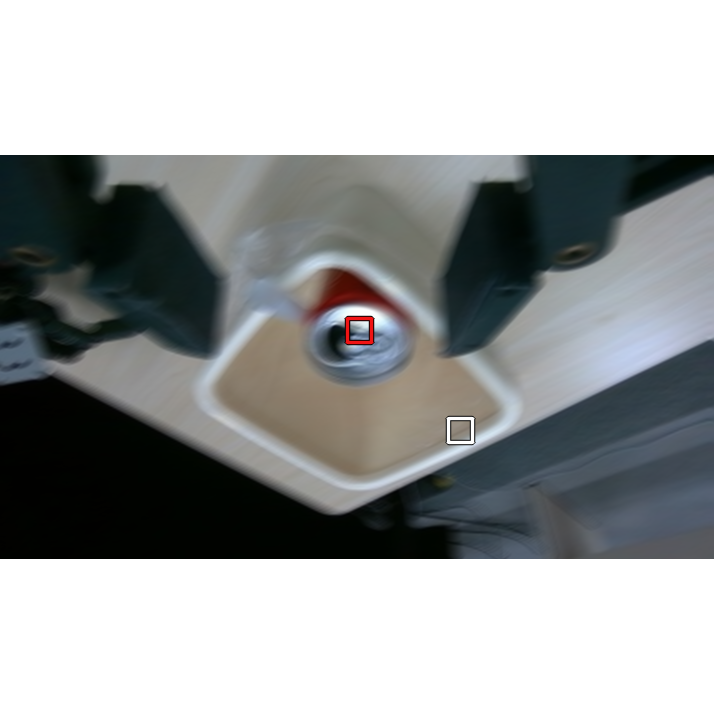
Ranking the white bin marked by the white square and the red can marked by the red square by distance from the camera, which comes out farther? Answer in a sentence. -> It would be the white bin.
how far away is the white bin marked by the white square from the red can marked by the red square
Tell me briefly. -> Looks like 11 cm.
